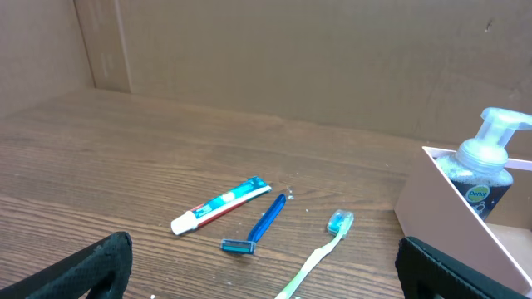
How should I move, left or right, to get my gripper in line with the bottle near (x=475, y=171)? For the bottle near (x=475, y=171), it's right.
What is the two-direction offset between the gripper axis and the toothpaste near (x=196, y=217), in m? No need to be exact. The gripper should go 0.08 meters left and 0.13 meters down.
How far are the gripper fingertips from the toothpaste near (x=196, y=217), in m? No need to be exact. Around 0.23 meters, I'd say.
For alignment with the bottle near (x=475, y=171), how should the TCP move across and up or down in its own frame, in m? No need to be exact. Aligning the claw with the bottle near (x=475, y=171) in the gripper frame takes 0.22 meters right and 0.07 meters down.
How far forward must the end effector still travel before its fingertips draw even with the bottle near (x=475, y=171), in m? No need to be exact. 0.18 meters along the approach axis.
